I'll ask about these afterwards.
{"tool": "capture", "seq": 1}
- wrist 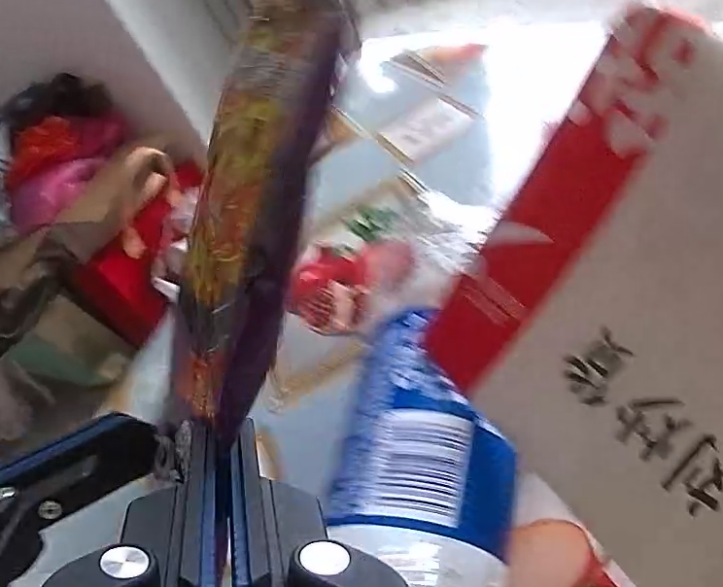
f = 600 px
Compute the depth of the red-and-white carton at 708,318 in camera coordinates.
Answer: about 0.142 m
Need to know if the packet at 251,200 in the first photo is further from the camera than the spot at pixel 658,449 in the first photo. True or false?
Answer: false
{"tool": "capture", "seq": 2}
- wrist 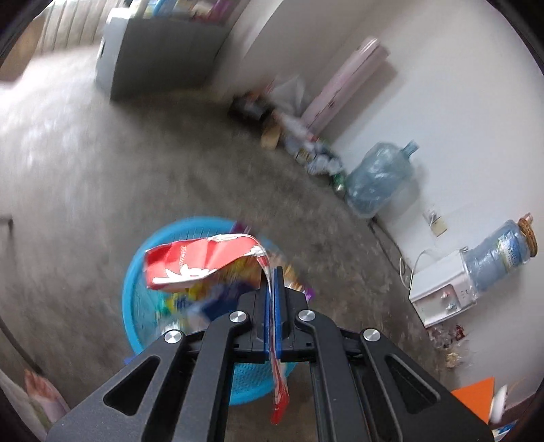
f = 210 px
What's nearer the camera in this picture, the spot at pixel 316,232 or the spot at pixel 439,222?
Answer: the spot at pixel 316,232
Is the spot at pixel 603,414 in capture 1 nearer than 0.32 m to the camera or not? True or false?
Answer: true
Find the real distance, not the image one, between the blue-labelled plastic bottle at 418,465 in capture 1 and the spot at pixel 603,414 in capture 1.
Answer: about 0.054 m
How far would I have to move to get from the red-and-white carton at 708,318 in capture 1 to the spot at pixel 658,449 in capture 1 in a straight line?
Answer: about 0.037 m
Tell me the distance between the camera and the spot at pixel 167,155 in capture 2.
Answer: about 0.619 m
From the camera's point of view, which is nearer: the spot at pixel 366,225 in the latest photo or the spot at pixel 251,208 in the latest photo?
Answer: the spot at pixel 251,208 in the latest photo
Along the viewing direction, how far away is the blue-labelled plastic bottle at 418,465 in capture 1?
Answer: about 0.160 m
